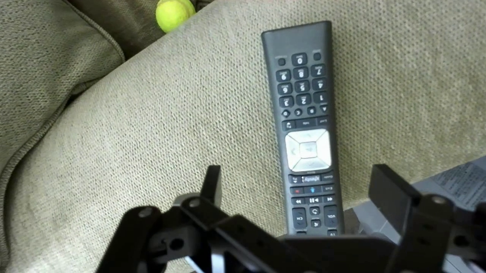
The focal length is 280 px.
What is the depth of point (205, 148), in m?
0.251
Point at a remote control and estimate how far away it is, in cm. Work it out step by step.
Position in the image: (297, 49)
Endpoints: (276, 131), (335, 128)
Size in the image = √((335 − 276)² + (131 − 128)²) = 59 px
Physical size ≈ 4.4 cm
Distance = focal length × physical size ÷ size in the image = 280 × 4.4 ÷ 59 = 20.9 cm
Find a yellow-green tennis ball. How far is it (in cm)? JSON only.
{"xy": [174, 10], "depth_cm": 40.3}
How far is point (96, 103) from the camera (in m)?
0.306
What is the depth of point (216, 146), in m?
0.249
